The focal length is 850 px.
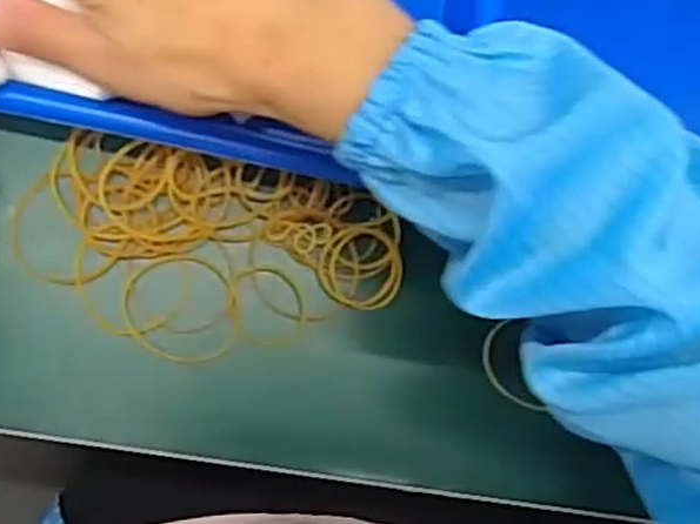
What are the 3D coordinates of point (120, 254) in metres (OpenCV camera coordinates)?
(-0.093, -0.003, 0.342)

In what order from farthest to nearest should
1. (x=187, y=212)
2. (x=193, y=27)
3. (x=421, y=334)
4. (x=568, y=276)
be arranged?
1. (x=421, y=334)
2. (x=187, y=212)
3. (x=193, y=27)
4. (x=568, y=276)

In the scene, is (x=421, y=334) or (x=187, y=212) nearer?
(x=187, y=212)

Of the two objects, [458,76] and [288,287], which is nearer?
[458,76]

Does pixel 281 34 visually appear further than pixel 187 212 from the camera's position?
No

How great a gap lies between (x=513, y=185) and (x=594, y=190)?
0.106ft

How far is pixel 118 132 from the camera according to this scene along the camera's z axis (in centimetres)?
33.2

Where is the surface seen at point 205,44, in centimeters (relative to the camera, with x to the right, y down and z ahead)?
(-4.8, -7.2, 27.8)

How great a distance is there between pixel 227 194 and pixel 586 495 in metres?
0.191

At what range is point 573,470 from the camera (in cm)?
35.8

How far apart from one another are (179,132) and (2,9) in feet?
0.254

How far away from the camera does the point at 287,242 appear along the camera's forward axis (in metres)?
0.352

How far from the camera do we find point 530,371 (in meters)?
0.273

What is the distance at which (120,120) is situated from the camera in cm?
33.1

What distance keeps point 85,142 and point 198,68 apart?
0.289 feet

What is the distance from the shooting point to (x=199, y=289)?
34.7cm

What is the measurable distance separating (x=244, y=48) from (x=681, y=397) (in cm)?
17.2

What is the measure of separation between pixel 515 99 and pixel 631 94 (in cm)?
3.5

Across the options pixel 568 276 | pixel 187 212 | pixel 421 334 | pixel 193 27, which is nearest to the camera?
pixel 568 276

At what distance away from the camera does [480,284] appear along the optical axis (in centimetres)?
26.6

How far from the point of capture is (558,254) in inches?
10.20

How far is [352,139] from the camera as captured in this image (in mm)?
271

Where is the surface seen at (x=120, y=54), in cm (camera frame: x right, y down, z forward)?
(-7.7, -7.0, 28.3)
